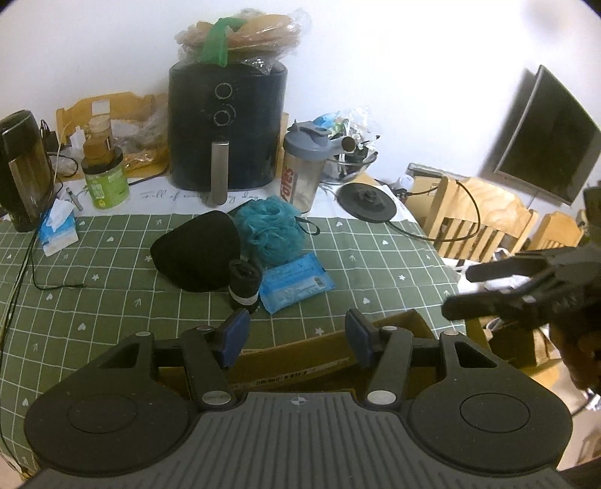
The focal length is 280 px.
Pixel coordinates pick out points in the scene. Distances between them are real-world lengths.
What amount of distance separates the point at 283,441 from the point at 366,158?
2.124 ft

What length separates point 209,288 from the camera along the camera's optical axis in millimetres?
405

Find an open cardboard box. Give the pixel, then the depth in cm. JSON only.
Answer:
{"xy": [322, 360], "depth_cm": 24.1}

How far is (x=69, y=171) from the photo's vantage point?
537mm

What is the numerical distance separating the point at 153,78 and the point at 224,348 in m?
0.87

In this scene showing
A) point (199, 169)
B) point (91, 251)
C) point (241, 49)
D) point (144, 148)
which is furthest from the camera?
point (144, 148)

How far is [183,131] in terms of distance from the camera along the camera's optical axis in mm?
464

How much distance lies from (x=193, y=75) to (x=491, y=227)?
81.8 centimetres

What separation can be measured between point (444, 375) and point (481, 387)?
1.2cm

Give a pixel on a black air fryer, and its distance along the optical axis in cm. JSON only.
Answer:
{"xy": [225, 128], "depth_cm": 46.4}

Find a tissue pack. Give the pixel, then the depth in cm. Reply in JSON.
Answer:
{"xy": [58, 228], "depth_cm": 38.2}

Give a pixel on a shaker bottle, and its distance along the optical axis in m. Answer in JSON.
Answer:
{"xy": [302, 166], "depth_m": 0.475}

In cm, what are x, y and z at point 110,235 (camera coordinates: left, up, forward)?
(35.8, 2.6, 44.5)

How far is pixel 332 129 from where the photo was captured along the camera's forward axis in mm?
581

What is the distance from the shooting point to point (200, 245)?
0.36m

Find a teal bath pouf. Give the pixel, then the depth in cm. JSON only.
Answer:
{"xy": [272, 228], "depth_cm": 41.1}

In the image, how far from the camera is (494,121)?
83.4 cm

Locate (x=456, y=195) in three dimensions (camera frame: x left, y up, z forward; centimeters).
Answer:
(-37.5, 12.8, 58.0)

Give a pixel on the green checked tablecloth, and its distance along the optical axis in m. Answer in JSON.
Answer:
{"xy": [113, 301], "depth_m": 0.359}

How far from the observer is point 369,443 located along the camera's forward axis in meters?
0.04

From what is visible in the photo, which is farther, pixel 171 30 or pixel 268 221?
pixel 171 30

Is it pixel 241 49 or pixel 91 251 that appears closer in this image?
pixel 241 49

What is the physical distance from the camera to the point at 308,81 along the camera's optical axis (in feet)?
2.40
